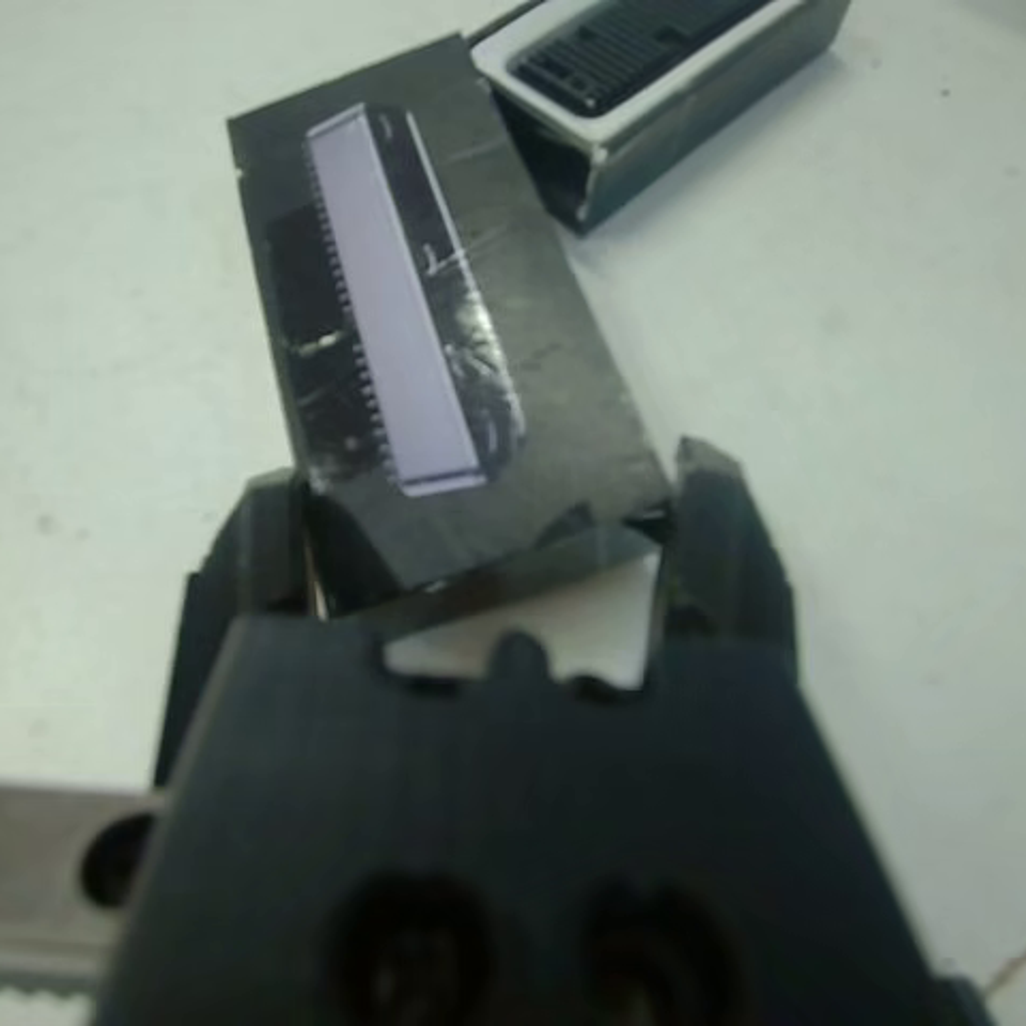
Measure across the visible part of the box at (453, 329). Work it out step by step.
Physical size ≈ 5.3 cm
Opposite edges: (283, 393), (576, 284)
Apparent size = √((576 − 283)² + (393 − 284)²) = 313 px
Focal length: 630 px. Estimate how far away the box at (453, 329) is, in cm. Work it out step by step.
Depth = focal length × physical size ÷ apparent size = 630 × 5.3 ÷ 313 = 10.7 cm
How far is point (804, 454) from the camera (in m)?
0.126
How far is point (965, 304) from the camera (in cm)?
13.9
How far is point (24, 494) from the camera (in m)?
0.126
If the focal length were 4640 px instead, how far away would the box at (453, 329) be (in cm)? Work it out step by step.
Depth = focal length × physical size ÷ apparent size = 4640 × 5.3 ÷ 313 = 78.6 cm
